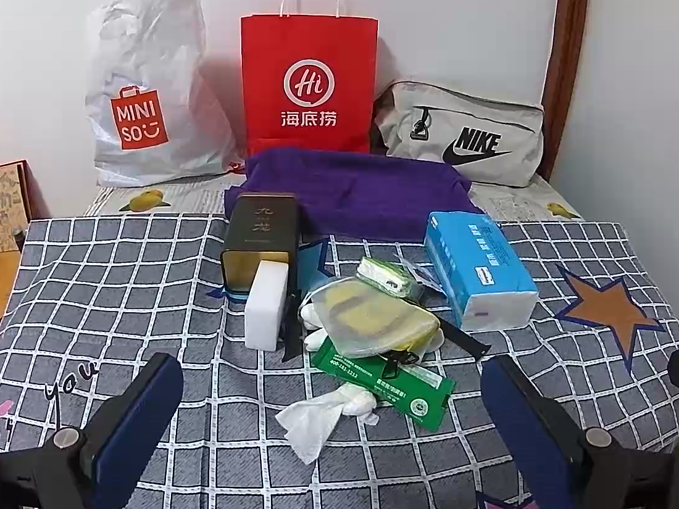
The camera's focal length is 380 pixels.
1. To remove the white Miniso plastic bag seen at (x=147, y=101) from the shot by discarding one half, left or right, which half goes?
Left.
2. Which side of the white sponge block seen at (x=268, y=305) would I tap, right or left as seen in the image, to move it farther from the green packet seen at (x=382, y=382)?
Right.
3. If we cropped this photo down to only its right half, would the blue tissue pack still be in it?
Yes.
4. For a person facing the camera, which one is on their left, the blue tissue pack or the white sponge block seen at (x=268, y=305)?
The blue tissue pack.
